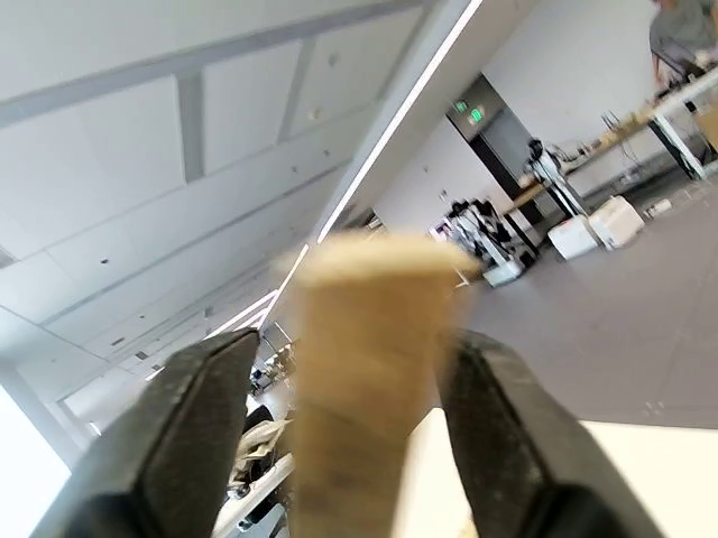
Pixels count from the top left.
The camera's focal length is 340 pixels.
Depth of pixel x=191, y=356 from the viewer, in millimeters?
About 77 millimeters from the camera.
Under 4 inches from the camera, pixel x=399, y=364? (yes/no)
yes
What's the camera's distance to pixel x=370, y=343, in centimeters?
I'd estimate 7.3 centimeters.
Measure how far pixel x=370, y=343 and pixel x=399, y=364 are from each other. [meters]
Straight line: 0.008 meters.
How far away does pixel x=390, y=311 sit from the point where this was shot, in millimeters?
Roughly 72 millimeters from the viewpoint.
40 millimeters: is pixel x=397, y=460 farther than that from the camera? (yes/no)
yes
